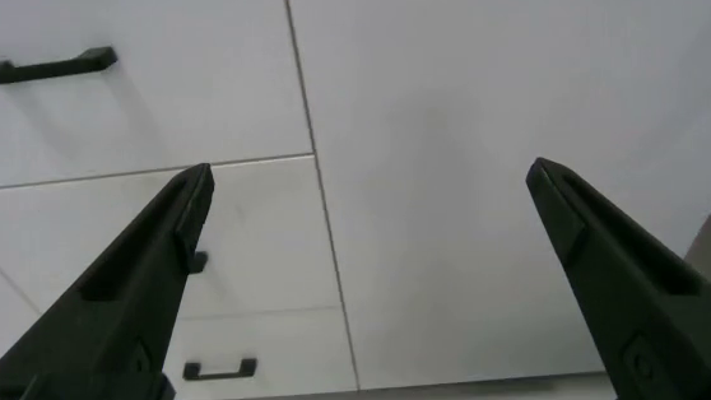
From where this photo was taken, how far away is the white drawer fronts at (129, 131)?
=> 33.5 centimetres
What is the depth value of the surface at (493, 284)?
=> 47.0 centimetres
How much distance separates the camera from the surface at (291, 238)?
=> 40.8 centimetres
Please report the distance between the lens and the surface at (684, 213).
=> 42.8 centimetres
